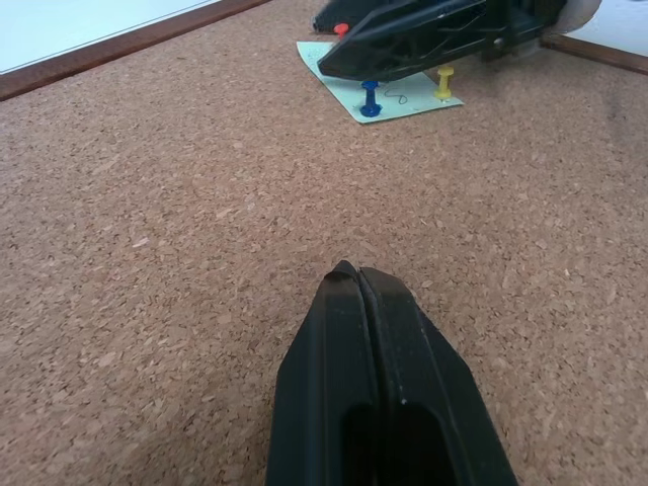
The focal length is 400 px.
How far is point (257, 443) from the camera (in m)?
0.082
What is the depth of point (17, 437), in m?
0.080
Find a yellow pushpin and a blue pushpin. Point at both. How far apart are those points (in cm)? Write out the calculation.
Yellow pushpin: pixel (444, 83), depth ~ 17.3 cm
Blue pushpin: pixel (371, 98), depth ~ 16.1 cm
Offset in the image plane ~ 3.6 cm
Depth offset = 17.3 - 16.1 = 1.2 cm
Total distance = sqrt(offset in the image plane**2 + depth offset**2) = sqrt(3.6**2 + 1.2**2) = 3.8 cm
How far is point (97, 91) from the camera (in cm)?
17.0
